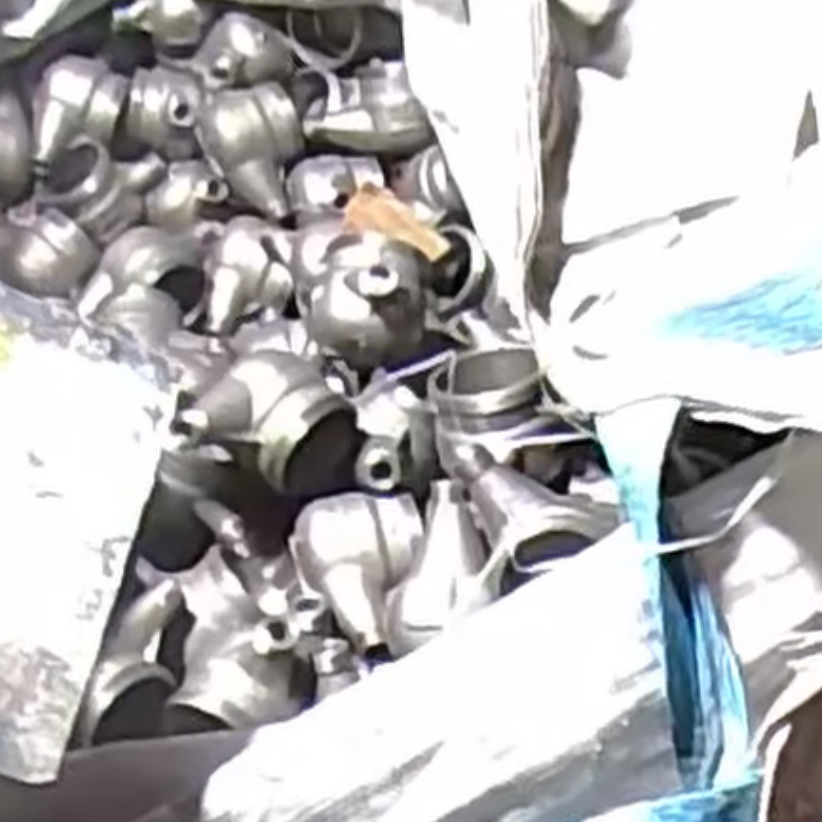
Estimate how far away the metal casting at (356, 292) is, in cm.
102.5
